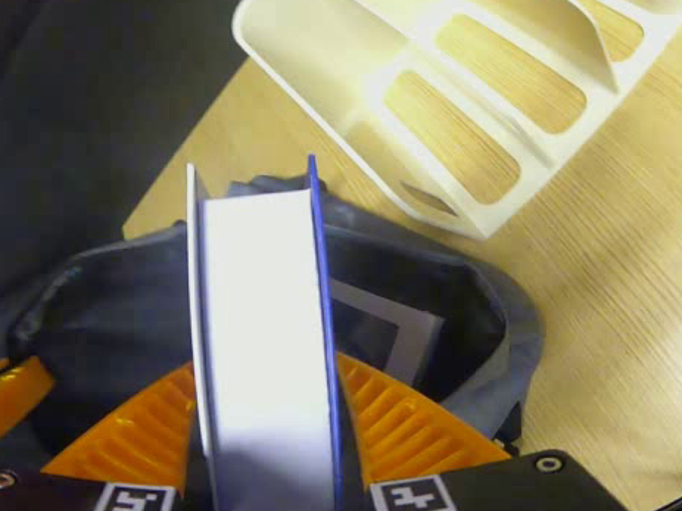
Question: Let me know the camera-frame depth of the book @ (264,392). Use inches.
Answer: approx. 4.5 inches

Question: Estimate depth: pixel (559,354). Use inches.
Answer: approx. 14.4 inches

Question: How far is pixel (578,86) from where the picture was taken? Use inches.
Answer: approx. 13.5 inches

